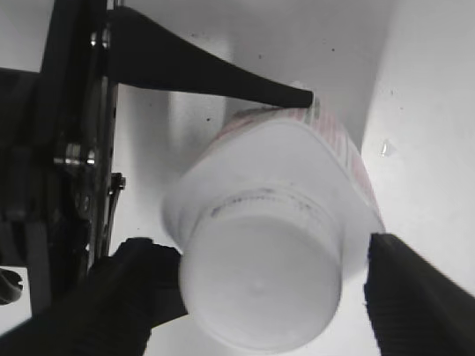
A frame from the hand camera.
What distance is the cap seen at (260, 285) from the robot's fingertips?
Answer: ~1.6cm
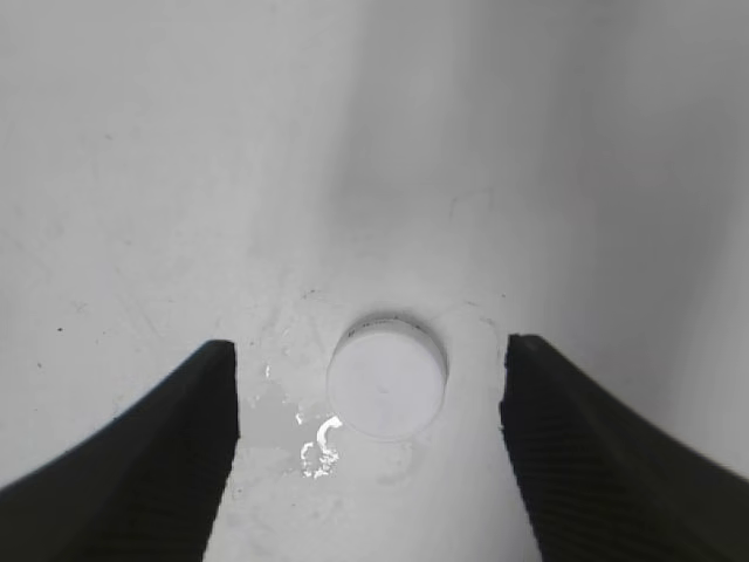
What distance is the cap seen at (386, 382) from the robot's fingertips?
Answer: ~5.9cm
